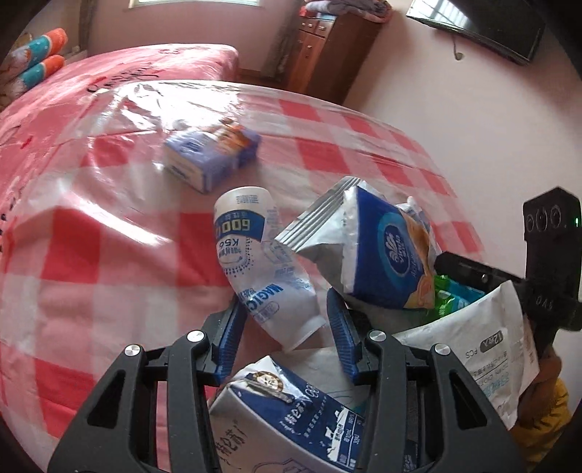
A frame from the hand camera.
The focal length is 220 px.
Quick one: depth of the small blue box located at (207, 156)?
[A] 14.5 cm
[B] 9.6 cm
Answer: [A]
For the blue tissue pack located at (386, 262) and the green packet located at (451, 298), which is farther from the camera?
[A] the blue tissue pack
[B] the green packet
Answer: [B]
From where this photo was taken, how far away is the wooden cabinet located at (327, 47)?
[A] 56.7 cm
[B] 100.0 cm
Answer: [B]
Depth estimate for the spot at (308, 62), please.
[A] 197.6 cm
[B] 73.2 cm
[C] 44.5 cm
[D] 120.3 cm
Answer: [D]
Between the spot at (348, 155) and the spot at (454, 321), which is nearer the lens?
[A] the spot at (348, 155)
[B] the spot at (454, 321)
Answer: [B]
